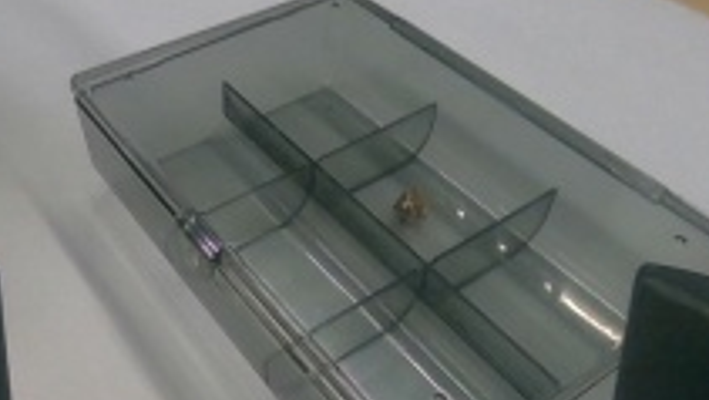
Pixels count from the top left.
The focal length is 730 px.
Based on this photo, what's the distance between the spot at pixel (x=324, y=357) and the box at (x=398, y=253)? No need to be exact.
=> around 0.07 m
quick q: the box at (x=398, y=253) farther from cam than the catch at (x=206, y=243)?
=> yes
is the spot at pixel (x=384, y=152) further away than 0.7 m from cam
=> no
